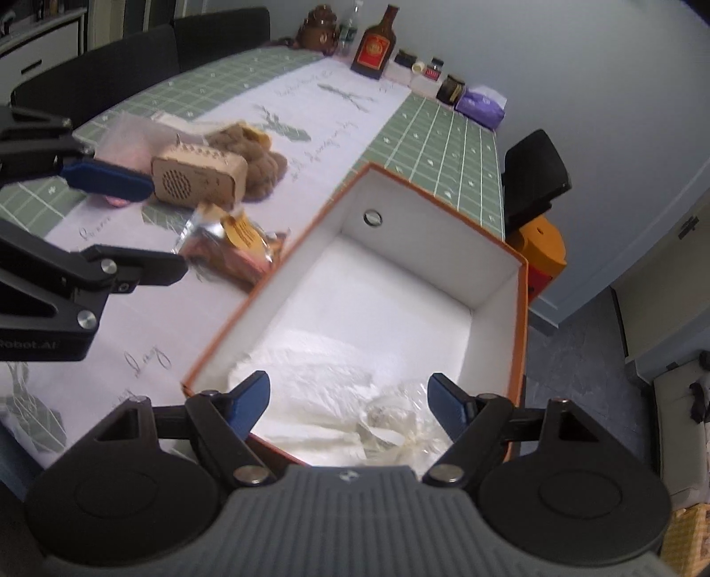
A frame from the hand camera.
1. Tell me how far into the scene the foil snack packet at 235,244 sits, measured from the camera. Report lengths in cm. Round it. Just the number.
31
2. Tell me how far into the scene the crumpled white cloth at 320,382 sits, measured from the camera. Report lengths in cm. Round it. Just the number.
27
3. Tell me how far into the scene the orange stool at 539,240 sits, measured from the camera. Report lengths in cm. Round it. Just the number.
96
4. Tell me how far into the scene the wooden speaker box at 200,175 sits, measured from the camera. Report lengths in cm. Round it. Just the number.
33
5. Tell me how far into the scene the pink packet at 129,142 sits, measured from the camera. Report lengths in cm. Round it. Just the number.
30
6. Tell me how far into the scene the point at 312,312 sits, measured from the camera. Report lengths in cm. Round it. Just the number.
36
